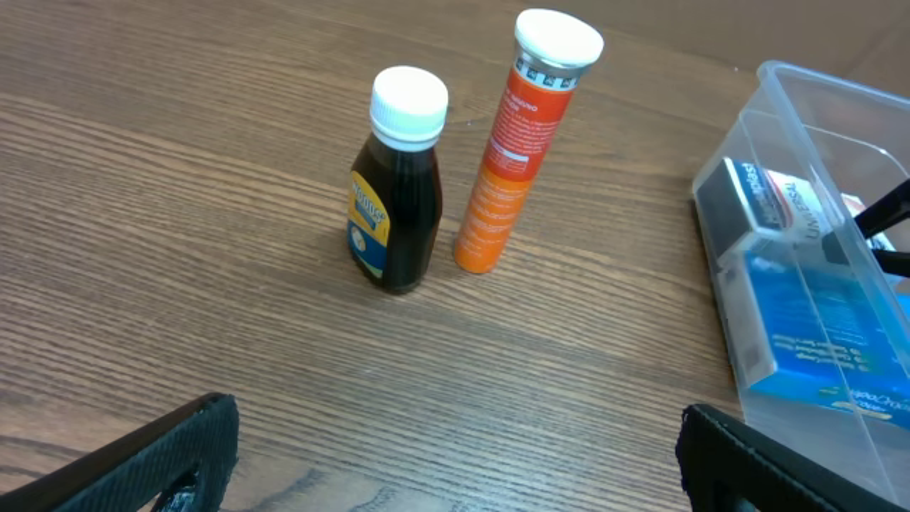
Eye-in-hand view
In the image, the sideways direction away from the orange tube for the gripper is left.
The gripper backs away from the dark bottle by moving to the right.
